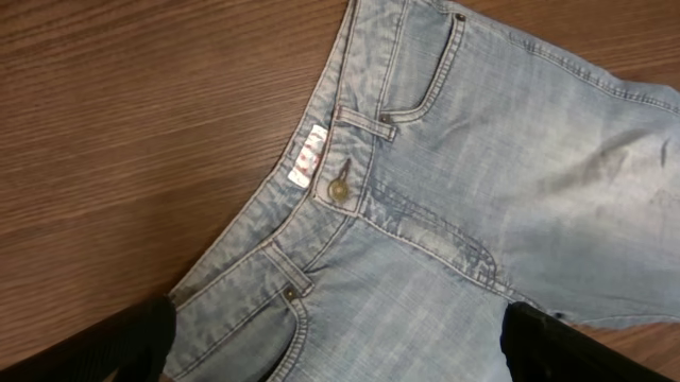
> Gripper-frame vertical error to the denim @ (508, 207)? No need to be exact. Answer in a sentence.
It's 8 cm down.
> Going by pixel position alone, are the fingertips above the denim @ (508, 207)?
No.
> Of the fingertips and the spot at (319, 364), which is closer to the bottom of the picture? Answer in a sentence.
The spot at (319, 364) is closer to the bottom edge than the fingertips.
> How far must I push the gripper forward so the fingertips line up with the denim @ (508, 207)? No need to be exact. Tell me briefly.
21 cm in the pointing direction.
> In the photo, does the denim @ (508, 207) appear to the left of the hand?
no
